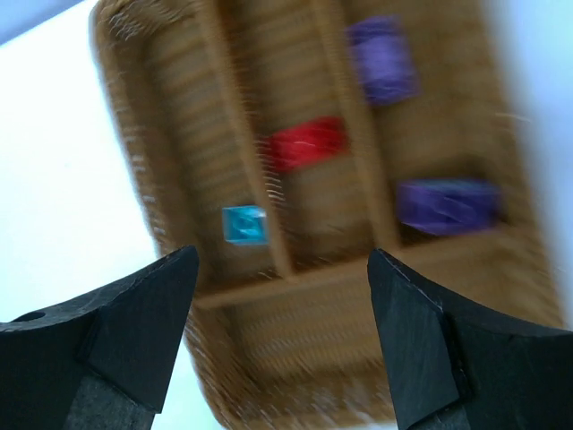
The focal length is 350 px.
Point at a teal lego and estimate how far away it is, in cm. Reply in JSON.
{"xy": [244, 223], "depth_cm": 31.5}
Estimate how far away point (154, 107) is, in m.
0.321
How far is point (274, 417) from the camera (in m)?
0.309
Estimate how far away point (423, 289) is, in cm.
9.7
